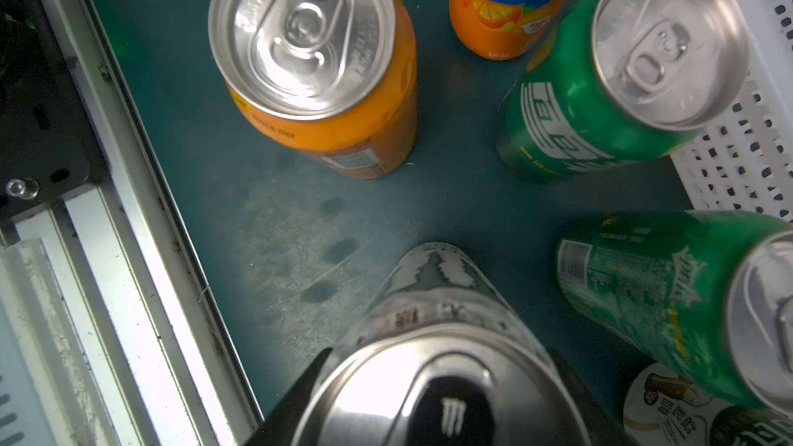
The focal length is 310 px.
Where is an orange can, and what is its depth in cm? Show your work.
Position in the image: (310, 29)
Edge pixels: (213, 55), (415, 54)
Size in the image = √((415 − 213)² + (55 − 54)²) = 202 px
Actual size ≈ 6.3 cm
Depth = focal length × actual size / size in the image = 310 × 6.3 / 202 = 9.7 cm
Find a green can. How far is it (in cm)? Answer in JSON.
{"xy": [733, 293], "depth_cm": 9.8}
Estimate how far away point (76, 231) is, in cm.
19.1
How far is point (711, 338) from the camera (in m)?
0.10
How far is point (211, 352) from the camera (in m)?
0.19
